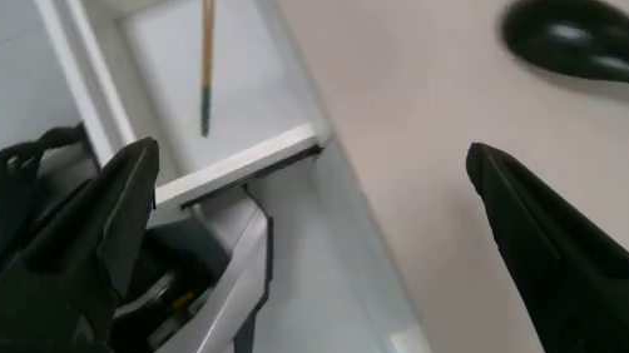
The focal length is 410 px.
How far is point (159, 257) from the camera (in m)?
0.828
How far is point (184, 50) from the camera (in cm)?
64.3
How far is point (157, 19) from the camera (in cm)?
64.7
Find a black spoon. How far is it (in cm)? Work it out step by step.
Location: (566, 31)
Opposite edges: (591, 78), (606, 3)
Size in the image = sqrt((606 - 591)^2 + (78 - 3)^2) = 76 px
True size ≈ 3.9 cm
Depth = focal length * true size / size in the image = 410 * 3.9 / 76 = 21.0 cm
